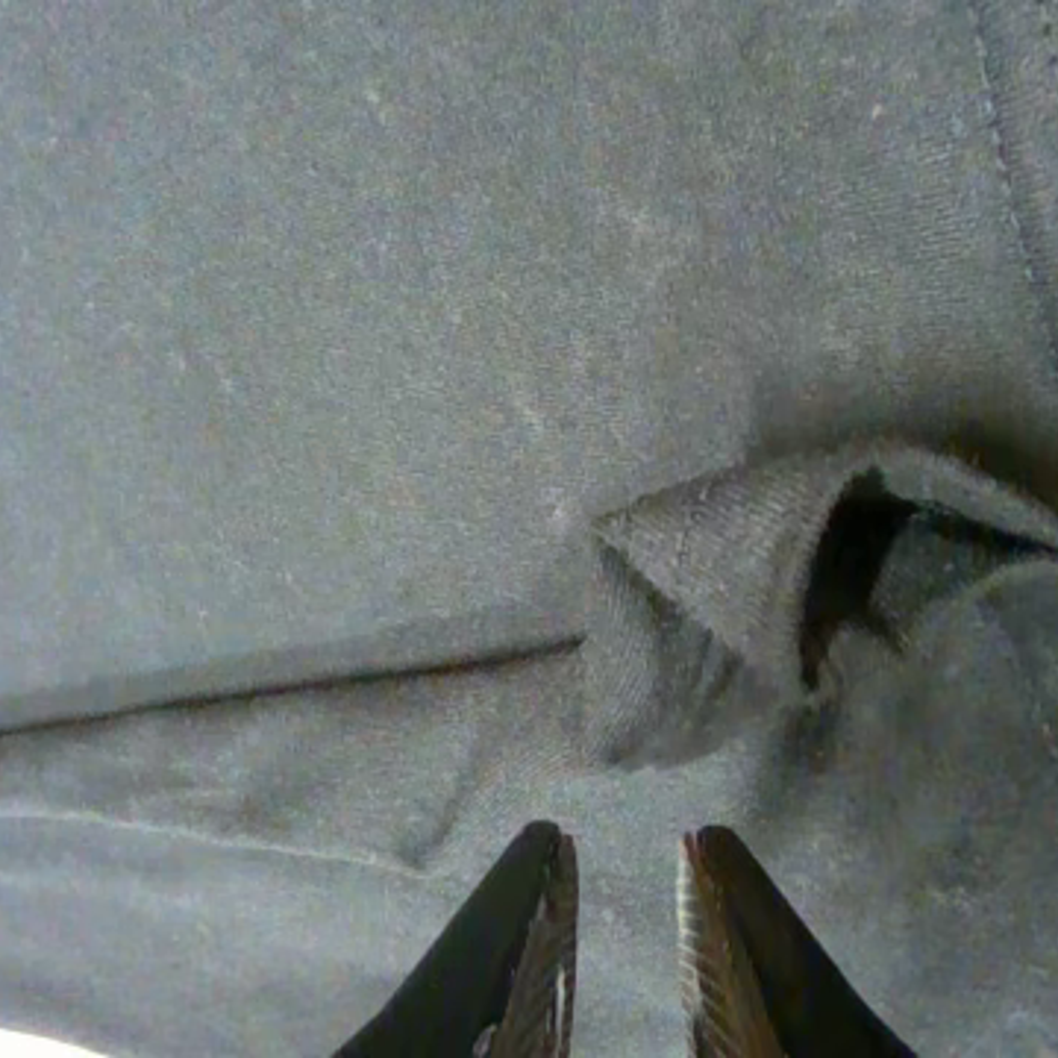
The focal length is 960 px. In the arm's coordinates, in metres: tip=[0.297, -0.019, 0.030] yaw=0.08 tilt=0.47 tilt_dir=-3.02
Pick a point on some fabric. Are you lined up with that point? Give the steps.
Fabric: at (439, 421)
Spot straight below the gripper: (751, 685)
Error right in the image: about -0.051 m
Error up in the image: about 0.027 m
Image right, in the arm's axes = (cos(yaw), sin(yaw)) = (cos(0.08), sin(0.08)) = (0.997, 0.080)
Image up, in the arm's axes = (-sin(yaw), cos(yaw)) = (-0.080, 0.997)
Move = error right * image right + error up * image up = -0.051 * (0.997, 0.080) + 0.027 * (-0.080, 0.997) = (-0.053, 0.023) m
Goal = tip + move = (0.297, -0.019) + (-0.053, 0.023) = (0.244, 0.004) m
Length of the move = sqrt((-0.053)^2 + 0.023^2) = 0.058 m
Lined up (within 0.02 m)? 0.058 >= 0.02, so no
